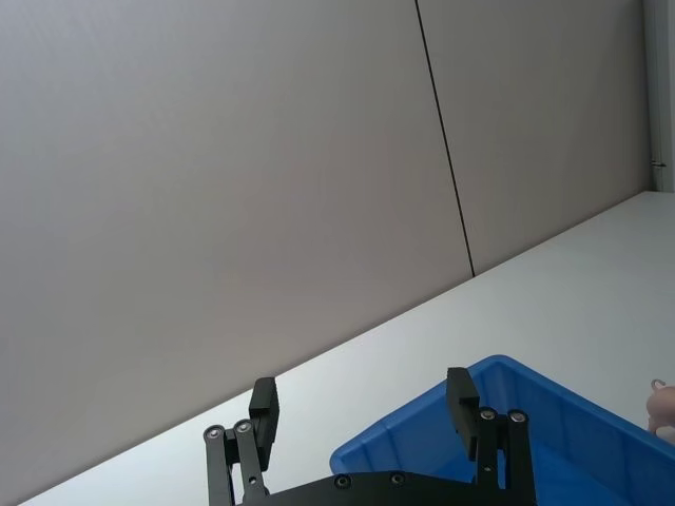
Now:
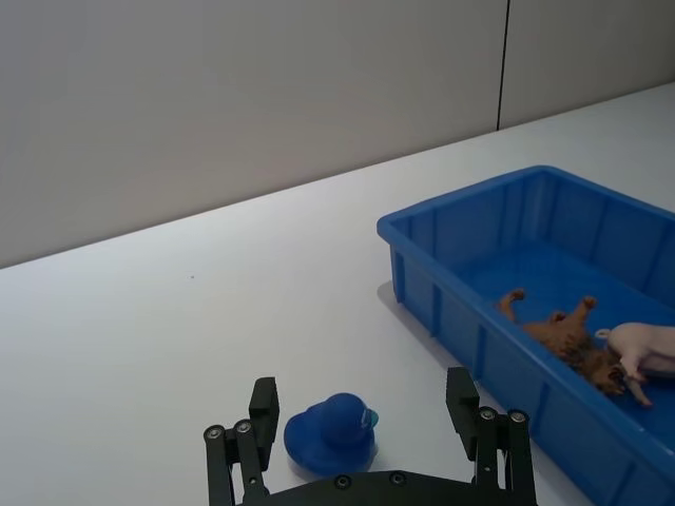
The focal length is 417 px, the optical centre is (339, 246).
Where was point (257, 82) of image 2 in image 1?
[227, 289]
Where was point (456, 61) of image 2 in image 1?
[415, 226]
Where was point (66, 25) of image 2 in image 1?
[49, 284]
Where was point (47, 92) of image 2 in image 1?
[33, 342]
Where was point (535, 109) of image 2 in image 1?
[507, 246]
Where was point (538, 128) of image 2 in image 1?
[513, 267]
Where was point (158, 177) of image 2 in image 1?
[142, 394]
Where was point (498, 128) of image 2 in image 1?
[474, 271]
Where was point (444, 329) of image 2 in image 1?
out of view
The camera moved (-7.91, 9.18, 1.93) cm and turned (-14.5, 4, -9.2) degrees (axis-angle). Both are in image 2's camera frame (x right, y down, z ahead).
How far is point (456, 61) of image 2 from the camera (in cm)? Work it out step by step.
Match in image 1: (415, 226)
Lens distortion: small
Without the rotation = (415, 226) rotated by (14.5, -4, 9.2) degrees = (399, 129)
Disparity in y = 129 - 61 = 68 px
Pixels from centre = 129 - 246 = -117 px
Depth = (focal length * move down - pixels from centre * move ahead) / disparity = (417 * 9.18 - (-117) * 1.93) / 68 = (3828.06 - (-225.81)) / 68 = 4053.87 / 68 = 59.6 cm
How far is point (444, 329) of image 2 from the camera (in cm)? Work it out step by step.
Match in image 1: out of view, so can't triangulate
Estimated depth: about 29.0 cm
